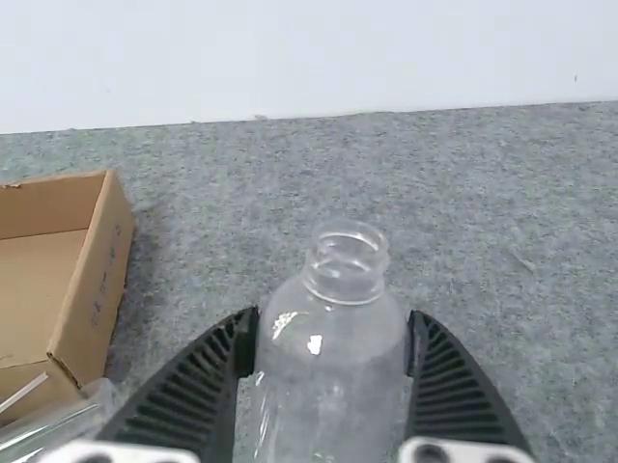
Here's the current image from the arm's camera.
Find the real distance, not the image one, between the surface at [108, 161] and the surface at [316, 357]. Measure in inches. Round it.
approximately 12in
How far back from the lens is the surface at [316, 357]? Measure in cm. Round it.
approximately 12cm
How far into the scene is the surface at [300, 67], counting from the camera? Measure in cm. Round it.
approximately 35cm
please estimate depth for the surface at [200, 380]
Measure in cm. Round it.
approximately 10cm
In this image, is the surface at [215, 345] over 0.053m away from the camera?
yes
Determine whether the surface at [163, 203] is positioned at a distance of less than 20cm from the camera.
no
